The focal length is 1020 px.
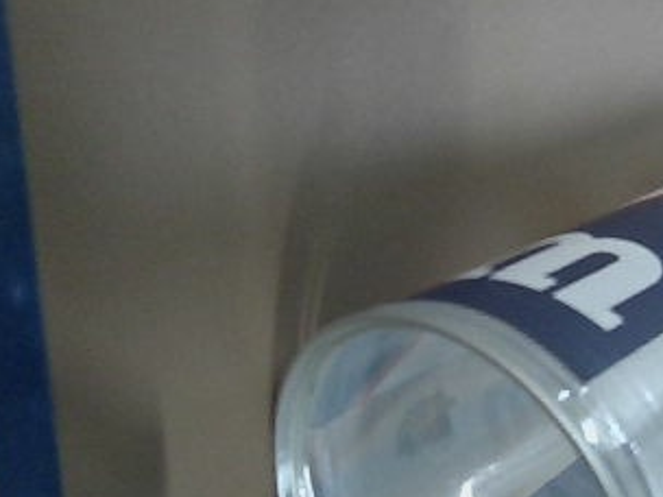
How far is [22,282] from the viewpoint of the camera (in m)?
0.145

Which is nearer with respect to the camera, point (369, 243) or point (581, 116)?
point (369, 243)

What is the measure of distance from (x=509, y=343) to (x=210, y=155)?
0.054 meters

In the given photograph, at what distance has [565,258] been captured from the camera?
0.175 m

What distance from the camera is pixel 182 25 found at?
0.154 meters

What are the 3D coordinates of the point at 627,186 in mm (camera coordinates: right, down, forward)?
(76, -17, 259)

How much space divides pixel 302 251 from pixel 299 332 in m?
0.015

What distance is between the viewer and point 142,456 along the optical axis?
0.166 metres

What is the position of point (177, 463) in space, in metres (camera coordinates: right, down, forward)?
(-0.025, 0.035, 0.171)

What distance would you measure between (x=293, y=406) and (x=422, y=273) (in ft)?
0.137

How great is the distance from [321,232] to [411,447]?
45mm

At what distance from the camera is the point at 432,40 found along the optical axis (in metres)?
0.193

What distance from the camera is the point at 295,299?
0.599ft

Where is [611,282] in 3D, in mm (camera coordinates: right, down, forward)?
(47, 5, 168)

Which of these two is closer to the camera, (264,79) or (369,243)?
(264,79)

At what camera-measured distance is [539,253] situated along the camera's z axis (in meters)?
0.179

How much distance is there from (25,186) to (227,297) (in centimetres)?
4.0

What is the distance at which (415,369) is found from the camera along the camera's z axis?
0.189 m

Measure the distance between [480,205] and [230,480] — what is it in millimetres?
78

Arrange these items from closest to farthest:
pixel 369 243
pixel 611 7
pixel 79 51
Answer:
pixel 79 51, pixel 369 243, pixel 611 7

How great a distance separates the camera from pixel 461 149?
207mm

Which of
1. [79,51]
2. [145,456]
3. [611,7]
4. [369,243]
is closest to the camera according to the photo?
[79,51]

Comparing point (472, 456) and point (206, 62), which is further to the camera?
point (472, 456)
